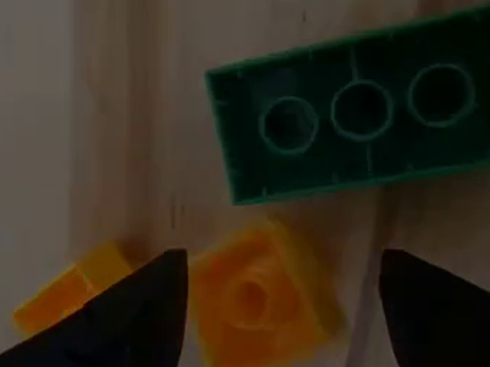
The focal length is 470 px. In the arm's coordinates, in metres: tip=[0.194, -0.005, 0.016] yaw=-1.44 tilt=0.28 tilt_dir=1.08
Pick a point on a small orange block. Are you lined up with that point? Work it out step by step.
Small orange block: at (262, 290)
Going straight down, the gripper lands at: (295, 262)
Error right in the image ≈ -0.009 m
Error up in the image ≈ -0.008 m
Image right, in the arm's axes = (cos(yaw), sin(yaw)) = (cos(-1.44), sin(-1.44)) = (0.130, -0.991)
Image up, in the arm's axes = (-sin(yaw), cos(yaw)) = (0.991, 0.130)
Move = error right × image right + error up × image up = -0.009 × (0.130, -0.991) + (-0.008) × (0.991, 0.130) = (-0.009, 0.008) m
New position = tip + move = (0.194, -0.005) + (-0.009, 0.008) = (0.185, 0.003) m
Distance to move = √((-0.009)² + 0.008²) = 0.012 m
Lined up (within 0.02 m)? 0.012 < 0.02, so yes
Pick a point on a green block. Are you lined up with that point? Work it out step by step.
Green block: at (390, 104)
Going straight down, the gripper lands at: (295, 262)
Error right in the image ≈ 0.020 m
Error up in the image ≈ 0.039 m
Image right, in the arm's axes = (cos(yaw), sin(yaw)) = (cos(-1.44), sin(-1.44)) = (0.130, -0.991)
Image up, in the arm's axes = (-sin(yaw), cos(yaw)) = (0.991, 0.130)
Move = error right × image right + error up × image up = 0.020 × (0.130, -0.991) + 0.039 × (0.991, 0.130) = (0.041, -0.015) m
New position = tip + move = (0.194, -0.005) + (0.041, -0.015) = (0.235, -0.020) m
Distance to move = √(0.041² + (-0.015)²) = 0.044 m
Lined up (within 0.02 m)? 0.044 ≥ 0.02, so no
